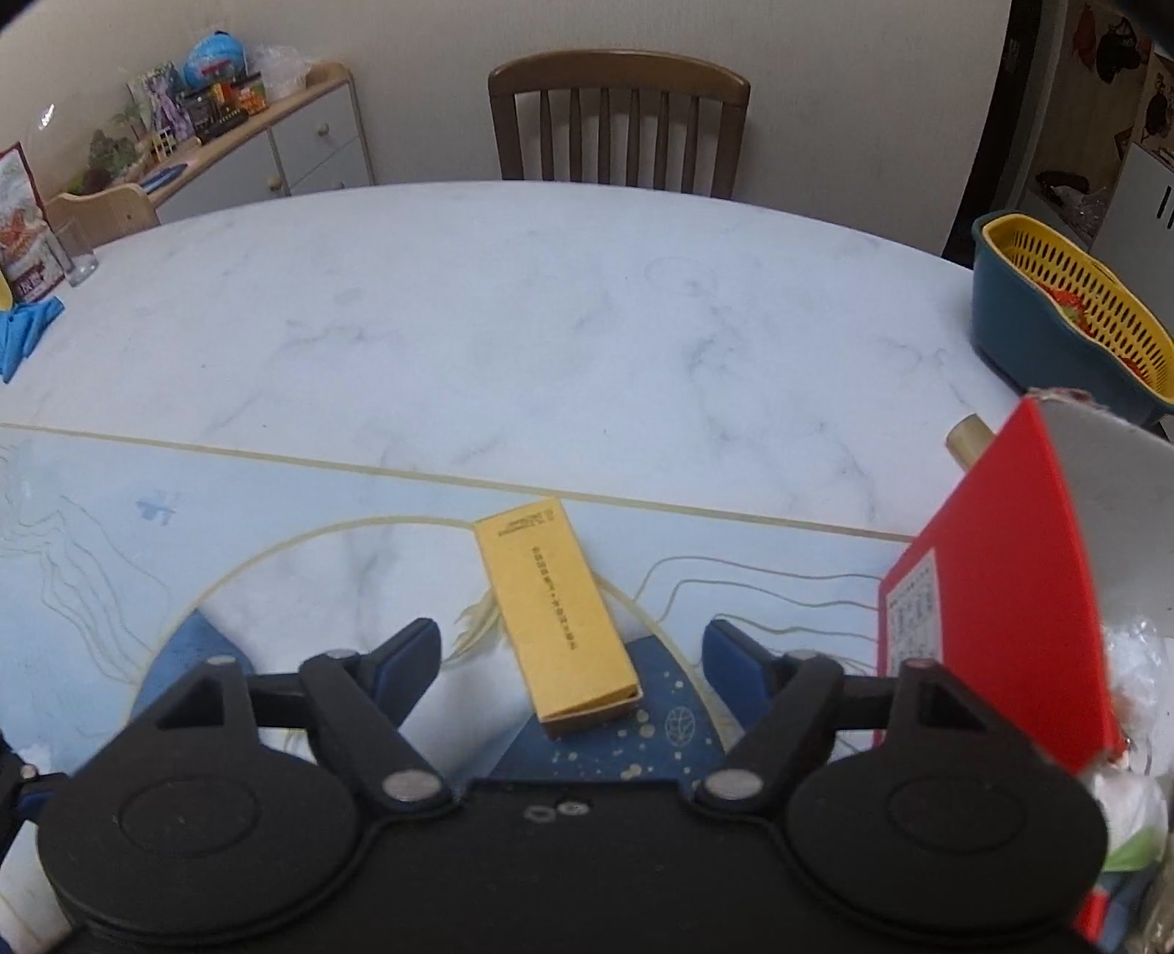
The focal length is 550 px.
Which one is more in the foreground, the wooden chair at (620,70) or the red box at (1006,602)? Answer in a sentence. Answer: Of the wooden chair at (620,70) and the red box at (1006,602), nearest the camera position is the red box.
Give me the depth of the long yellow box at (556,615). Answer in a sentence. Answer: The camera is separated from the long yellow box at (556,615) by 159 millimetres.
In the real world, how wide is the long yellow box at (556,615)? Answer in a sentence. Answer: The physical width of the long yellow box at (556,615) comes out to 31 millimetres.
